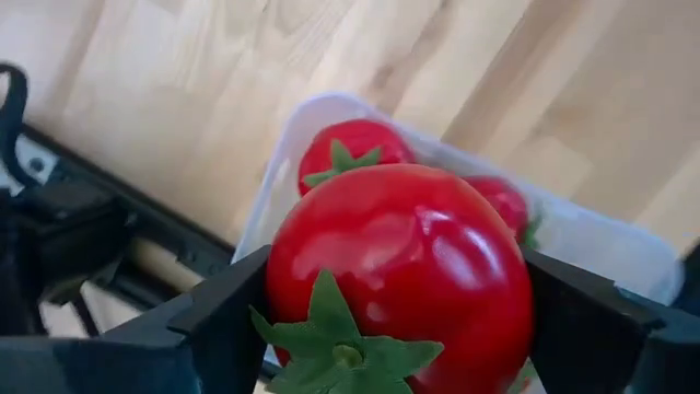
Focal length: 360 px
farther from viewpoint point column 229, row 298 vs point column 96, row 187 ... Point column 96, row 187.
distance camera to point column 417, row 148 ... 9 inches.
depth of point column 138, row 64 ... 9 inches.
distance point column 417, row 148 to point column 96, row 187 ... 8 inches.
